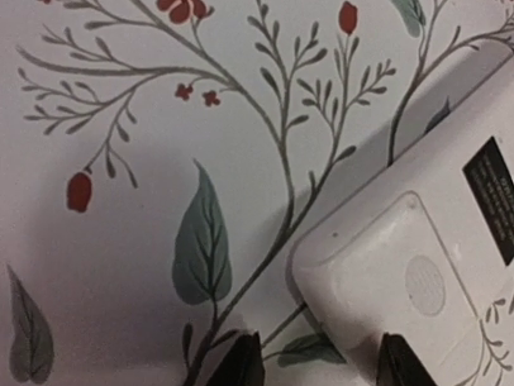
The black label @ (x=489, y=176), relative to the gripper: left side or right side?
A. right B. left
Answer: A
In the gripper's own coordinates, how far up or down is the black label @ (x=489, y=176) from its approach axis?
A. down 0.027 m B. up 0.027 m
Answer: B
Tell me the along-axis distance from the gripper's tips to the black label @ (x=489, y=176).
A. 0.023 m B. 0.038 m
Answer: B
